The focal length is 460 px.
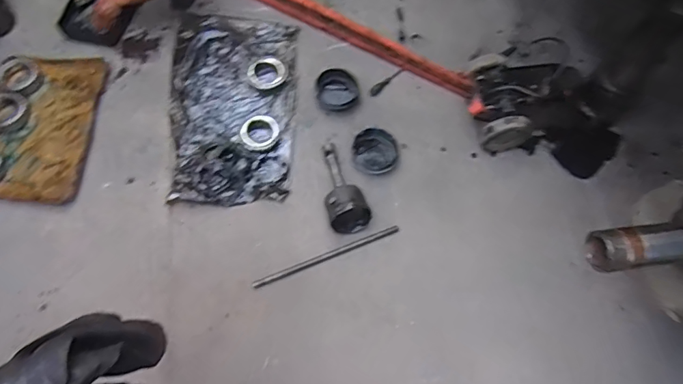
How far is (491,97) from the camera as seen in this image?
5.190 ft

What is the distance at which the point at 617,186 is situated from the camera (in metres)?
1.661

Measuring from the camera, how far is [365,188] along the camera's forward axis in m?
1.549

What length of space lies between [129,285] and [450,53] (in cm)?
140.5

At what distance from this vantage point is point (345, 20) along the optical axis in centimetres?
118.4

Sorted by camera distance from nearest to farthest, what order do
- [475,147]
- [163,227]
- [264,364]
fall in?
[264,364], [163,227], [475,147]

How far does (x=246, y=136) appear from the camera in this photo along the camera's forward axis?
5.221 feet

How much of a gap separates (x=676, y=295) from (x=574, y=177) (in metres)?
0.646

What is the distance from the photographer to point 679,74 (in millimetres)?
1808

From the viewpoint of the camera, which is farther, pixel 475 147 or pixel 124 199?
pixel 475 147

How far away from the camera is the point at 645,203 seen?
1175 mm

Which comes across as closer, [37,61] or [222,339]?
[222,339]

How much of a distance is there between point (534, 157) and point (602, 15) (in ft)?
2.238

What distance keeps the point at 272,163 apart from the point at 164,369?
0.710 meters

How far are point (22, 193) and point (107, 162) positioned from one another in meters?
0.273

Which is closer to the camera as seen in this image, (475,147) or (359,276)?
(359,276)

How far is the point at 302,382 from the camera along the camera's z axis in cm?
132.0

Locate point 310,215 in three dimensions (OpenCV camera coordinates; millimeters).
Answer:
(-101, 77, 1511)

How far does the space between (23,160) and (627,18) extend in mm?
2239

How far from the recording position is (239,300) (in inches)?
55.36

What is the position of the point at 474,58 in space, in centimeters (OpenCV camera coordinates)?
(50.7, -50.9, 177.2)

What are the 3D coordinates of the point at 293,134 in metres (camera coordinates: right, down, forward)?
(-0.169, -0.200, 1.626)

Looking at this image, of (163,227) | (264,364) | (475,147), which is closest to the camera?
(264,364)
